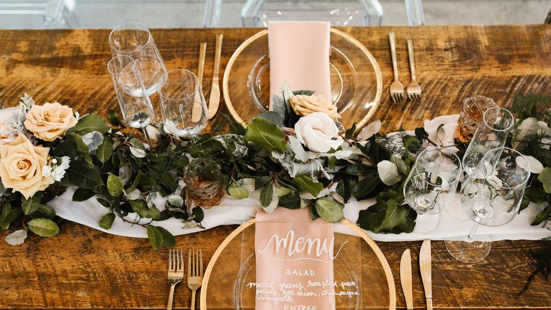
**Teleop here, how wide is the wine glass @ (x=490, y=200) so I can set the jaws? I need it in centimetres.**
approximately 9.5 centimetres

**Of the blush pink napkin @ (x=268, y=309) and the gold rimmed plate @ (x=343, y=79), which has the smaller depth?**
the blush pink napkin

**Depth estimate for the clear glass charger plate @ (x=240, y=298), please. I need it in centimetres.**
approximately 112.6 centimetres

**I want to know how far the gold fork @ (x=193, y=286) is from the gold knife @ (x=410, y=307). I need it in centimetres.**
approximately 36.1 centimetres

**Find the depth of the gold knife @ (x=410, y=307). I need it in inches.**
approximately 44.1 inches

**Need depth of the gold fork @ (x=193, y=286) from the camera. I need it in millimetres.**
approximately 1147 millimetres

